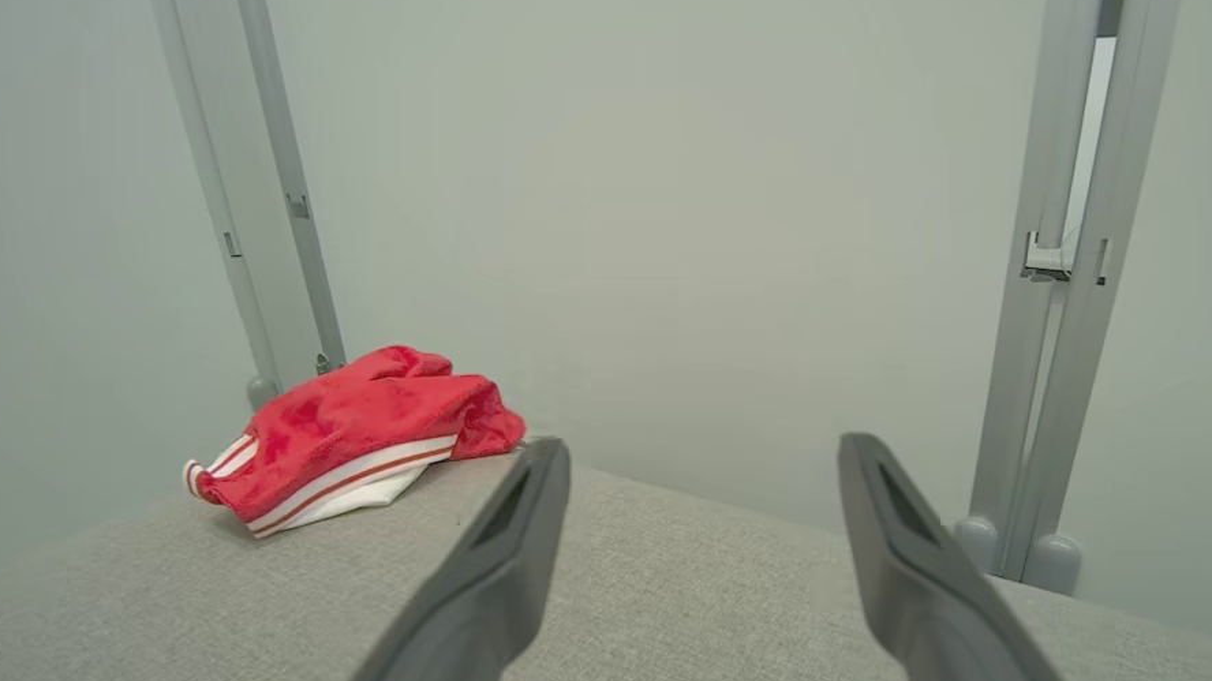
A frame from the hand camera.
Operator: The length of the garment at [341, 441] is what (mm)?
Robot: Around 194 millimetres
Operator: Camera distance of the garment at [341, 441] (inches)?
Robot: Around 16.6 inches
